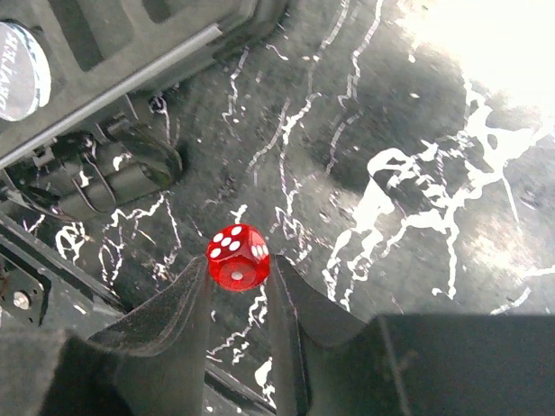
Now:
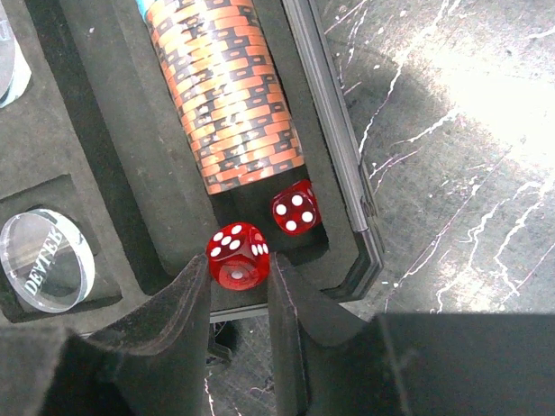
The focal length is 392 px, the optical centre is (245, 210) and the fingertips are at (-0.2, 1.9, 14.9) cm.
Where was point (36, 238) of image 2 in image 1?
out of view
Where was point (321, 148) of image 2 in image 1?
out of view
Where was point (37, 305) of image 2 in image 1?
[6, 118]
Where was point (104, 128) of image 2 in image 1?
out of view
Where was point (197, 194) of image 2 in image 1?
out of view
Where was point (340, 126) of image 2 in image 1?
out of view
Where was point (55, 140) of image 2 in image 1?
out of view
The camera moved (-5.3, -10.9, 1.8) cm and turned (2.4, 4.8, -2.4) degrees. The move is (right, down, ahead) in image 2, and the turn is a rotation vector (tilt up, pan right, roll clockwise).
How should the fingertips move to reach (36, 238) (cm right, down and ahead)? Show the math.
Same point in image 1: out of view, so can't triangulate
Depth ≈ 20.6 cm
Right of the camera = (x − centre x) × depth ÷ focal length = (36 − 245) × 20.6 ÷ 392 = -11.0 cm
Down from the camera = (y − centre y) × depth ÷ focal length = (238 − 210) × 20.6 ÷ 392 = 1.5 cm
From the fingertips = (right, down, depth) − fingertips = (-11.0, 1.5, 20.6) − (-0.2, 1.9, 14.9) = (-10.8, -0.4, 5.7) cm
Is that point where the fingertips would close? no
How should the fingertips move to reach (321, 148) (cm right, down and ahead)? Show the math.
Same point in image 1: out of view, so can't triangulate
Depth ≈ 14.1 cm
Right of the camera = (x − centre x) × depth ÷ focal length = (321 − 245) × 14.1 ÷ 392 = 2.7 cm
Down from the camera = (y − centre y) × depth ÷ focal length = (148 − 210) × 14.1 ÷ 392 = -2.2 cm
From the fingertips = (right, down, depth) − fingertips = (2.7, -2.2, 14.1) − (-0.2, 1.9, 14.9) = (2.9, -4.1, -0.8) cm
Is that point where the fingertips would close? no
